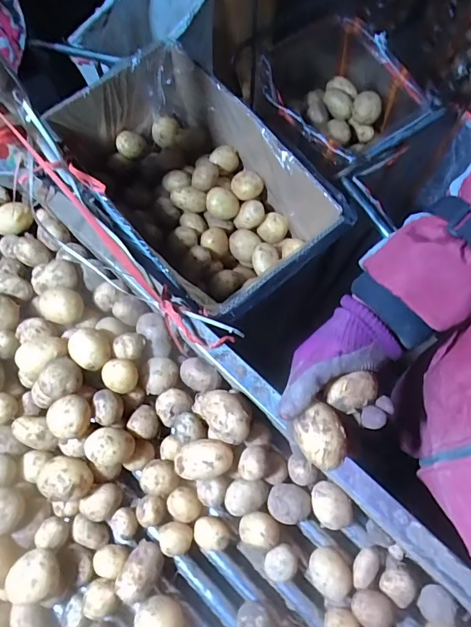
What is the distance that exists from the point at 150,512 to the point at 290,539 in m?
0.15

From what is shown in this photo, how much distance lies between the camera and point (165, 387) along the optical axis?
510 mm

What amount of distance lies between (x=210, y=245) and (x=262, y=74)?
0.33 m

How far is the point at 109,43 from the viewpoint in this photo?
0.93 meters

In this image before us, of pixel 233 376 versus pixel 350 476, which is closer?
pixel 350 476

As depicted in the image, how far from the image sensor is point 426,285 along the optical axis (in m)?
0.36

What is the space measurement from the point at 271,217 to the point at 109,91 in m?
0.32

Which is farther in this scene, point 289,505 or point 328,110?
point 328,110

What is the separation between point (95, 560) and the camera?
0.47 m

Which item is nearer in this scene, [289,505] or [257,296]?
[289,505]

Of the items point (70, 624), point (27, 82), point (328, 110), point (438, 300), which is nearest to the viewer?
point (438, 300)

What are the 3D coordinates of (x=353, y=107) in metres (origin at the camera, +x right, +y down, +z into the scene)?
(0.229, -0.400, 0.850)

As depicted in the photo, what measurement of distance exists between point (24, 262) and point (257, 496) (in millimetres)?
413

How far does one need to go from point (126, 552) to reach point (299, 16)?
2.798 ft

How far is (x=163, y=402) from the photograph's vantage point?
0.50m

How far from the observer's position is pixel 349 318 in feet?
1.29

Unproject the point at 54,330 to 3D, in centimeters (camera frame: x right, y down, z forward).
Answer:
(-21.8, 2.0, 52.7)

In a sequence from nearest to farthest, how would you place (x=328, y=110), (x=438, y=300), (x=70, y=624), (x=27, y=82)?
(x=438, y=300), (x=70, y=624), (x=328, y=110), (x=27, y=82)

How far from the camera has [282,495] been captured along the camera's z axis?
0.46 metres

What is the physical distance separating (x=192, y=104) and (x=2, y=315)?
0.47m

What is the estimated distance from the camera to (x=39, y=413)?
51.5cm

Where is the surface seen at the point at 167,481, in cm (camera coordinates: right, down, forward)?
(-7.3, 18.2, 47.1)

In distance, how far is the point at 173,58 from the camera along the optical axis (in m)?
0.70
